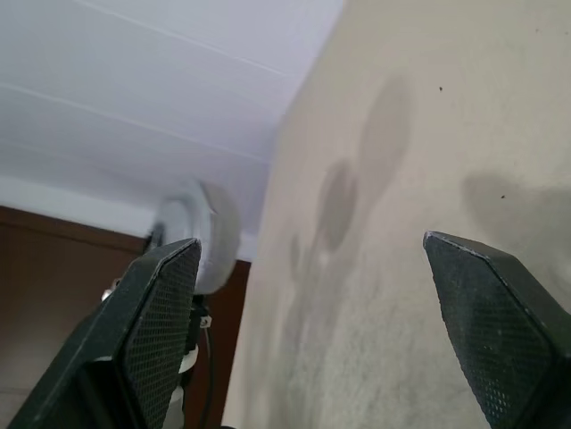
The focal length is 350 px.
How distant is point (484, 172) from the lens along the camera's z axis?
0.19m

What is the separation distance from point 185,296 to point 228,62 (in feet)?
2.44

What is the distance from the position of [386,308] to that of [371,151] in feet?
0.50

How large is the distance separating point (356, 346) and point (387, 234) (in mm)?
91

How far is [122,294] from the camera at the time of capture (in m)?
0.07

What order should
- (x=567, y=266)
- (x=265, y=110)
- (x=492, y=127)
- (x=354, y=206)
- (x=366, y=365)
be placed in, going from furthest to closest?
(x=265, y=110) → (x=354, y=206) → (x=366, y=365) → (x=492, y=127) → (x=567, y=266)

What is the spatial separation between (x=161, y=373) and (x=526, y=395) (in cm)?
7.0

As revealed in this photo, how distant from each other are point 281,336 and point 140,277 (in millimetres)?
441

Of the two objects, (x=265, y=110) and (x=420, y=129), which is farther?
(x=265, y=110)

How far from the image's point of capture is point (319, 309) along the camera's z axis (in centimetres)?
36.7

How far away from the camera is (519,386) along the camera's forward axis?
65 mm

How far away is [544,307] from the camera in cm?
6.4

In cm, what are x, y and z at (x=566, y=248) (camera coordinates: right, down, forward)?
(11.2, 1.4, 13.7)

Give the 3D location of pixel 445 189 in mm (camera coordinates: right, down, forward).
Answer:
(102, -15, 216)

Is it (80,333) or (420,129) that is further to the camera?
(420,129)

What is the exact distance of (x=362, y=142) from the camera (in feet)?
1.17

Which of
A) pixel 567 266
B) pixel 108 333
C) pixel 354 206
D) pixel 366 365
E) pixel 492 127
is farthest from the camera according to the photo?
pixel 354 206

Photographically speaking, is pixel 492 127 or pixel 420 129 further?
pixel 420 129

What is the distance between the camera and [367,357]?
25.7 cm

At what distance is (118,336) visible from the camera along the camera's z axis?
60mm

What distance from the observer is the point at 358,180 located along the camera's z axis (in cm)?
34.9

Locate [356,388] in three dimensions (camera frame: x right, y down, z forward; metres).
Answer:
(0.056, 0.130, 0.261)

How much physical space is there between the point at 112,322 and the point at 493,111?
0.686 feet
